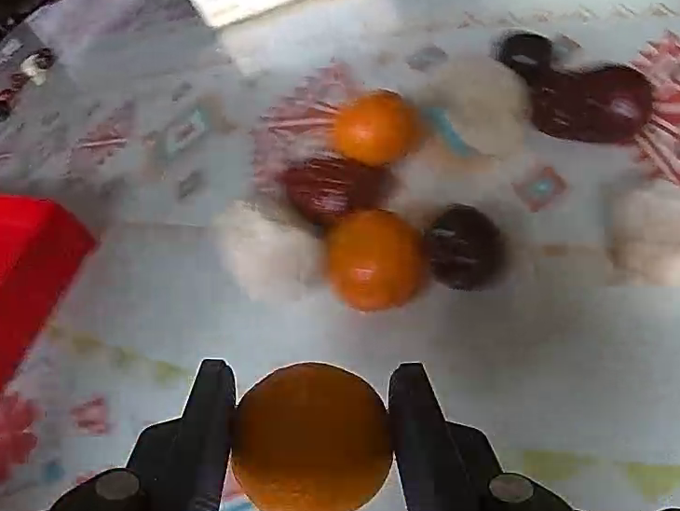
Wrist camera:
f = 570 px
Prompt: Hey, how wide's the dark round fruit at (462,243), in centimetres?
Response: Probably around 2.8 cm.

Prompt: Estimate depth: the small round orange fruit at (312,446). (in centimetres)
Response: It's roughly 10.6 cm from the lens.

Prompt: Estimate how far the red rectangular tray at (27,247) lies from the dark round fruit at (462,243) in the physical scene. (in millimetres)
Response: I get 222 mm.

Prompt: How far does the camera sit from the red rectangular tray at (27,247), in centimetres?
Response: Around 27.8 cm.

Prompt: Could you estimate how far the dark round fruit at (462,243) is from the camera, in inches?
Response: 6.9 in or so.

